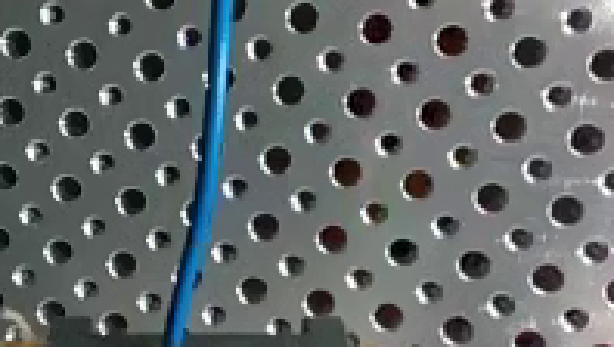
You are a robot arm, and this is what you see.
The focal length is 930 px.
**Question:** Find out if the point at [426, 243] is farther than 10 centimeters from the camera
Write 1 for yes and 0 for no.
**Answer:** 1

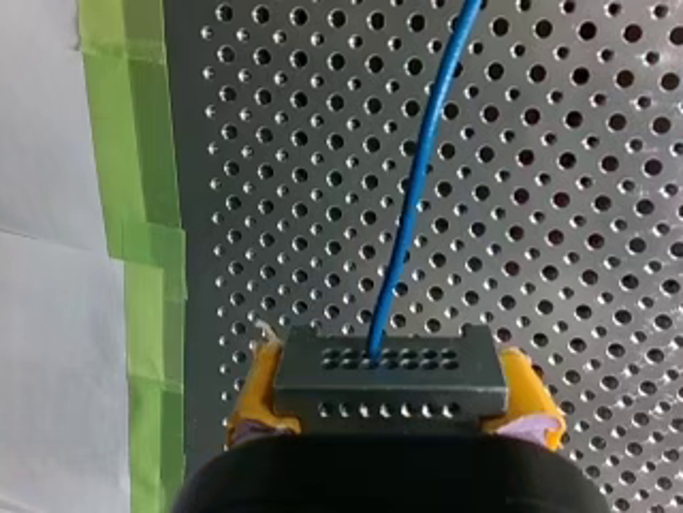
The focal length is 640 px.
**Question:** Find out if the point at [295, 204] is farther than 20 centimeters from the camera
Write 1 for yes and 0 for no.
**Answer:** 1

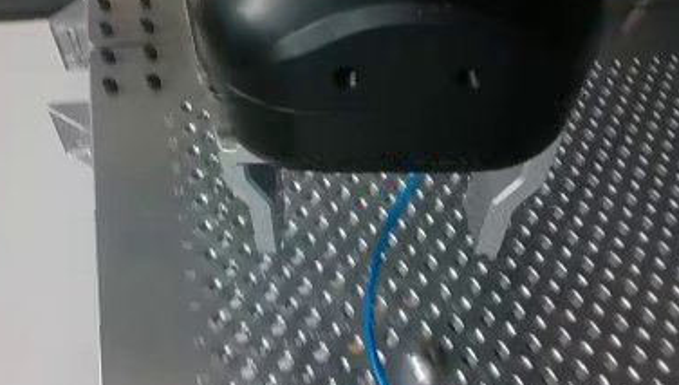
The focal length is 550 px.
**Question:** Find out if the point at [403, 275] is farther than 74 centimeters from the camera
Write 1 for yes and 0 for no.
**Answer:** 0

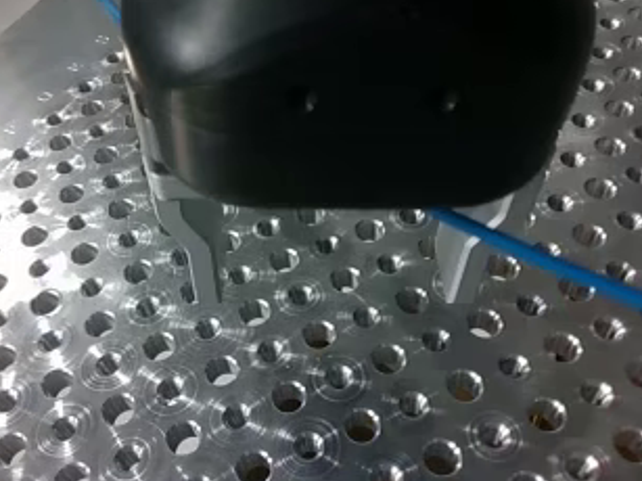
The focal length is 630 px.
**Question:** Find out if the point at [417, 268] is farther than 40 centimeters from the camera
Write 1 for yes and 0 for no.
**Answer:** 0

